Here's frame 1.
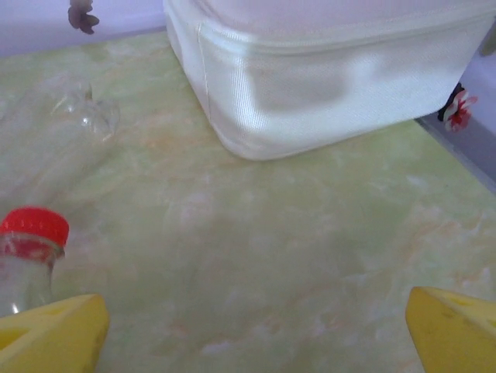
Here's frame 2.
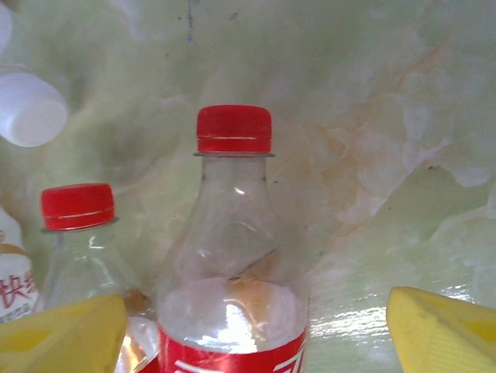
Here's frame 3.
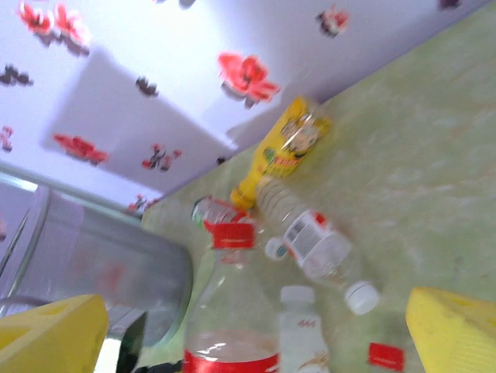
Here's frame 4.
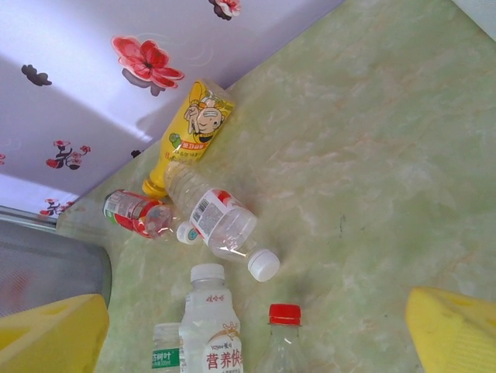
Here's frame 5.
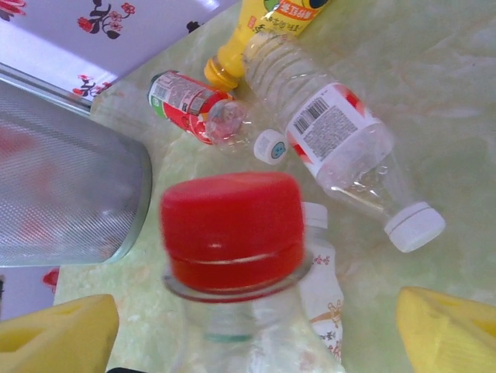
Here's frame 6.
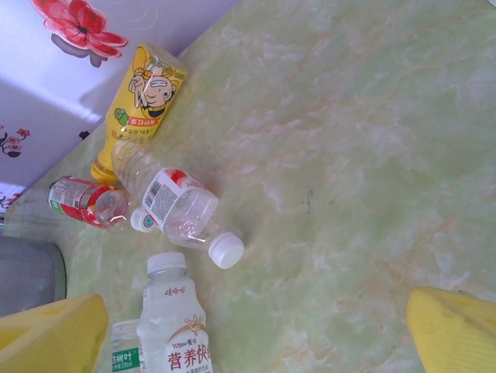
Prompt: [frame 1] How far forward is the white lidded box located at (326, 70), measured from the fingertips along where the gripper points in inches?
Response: 5.0 inches ahead.

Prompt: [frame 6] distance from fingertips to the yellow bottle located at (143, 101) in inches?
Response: Looks like 13.9 inches.

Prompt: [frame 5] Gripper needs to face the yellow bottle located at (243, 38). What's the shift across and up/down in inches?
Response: Approximately 0.3 inches left and 3.2 inches up.

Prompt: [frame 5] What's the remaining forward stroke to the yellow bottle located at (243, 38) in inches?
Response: 11.0 inches along the approach axis.

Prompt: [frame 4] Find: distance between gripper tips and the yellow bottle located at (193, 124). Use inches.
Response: 14.8 inches from the fingertips.

